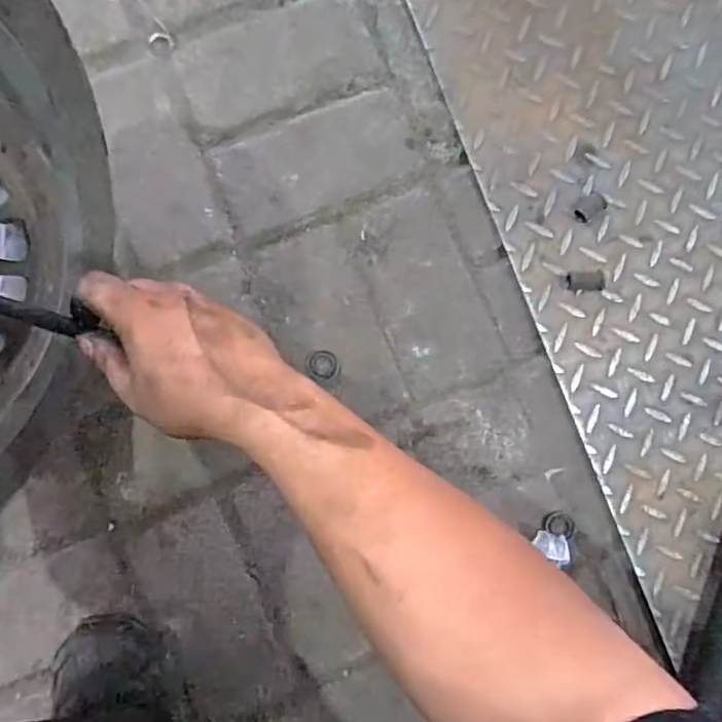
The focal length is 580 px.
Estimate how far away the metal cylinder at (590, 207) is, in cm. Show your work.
Edge pixels: (574, 217), (604, 197)
True span ≈ 3.6 cm
Apparent span = sqrt((604 - 574)^2 + (217 - 197)^2) = 36 px
Depth = focal length * true span / apparent span = 580 * 3.6 / 36 = 58.0 cm
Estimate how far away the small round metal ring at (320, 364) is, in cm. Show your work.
Edge pixels: (305, 365), (339, 365)
True span ≈ 3.4 cm
Apparent span = 339 - 305 = 34 px
Depth = focal length * true span / apparent span = 580 * 3.4 / 34 = 58.0 cm
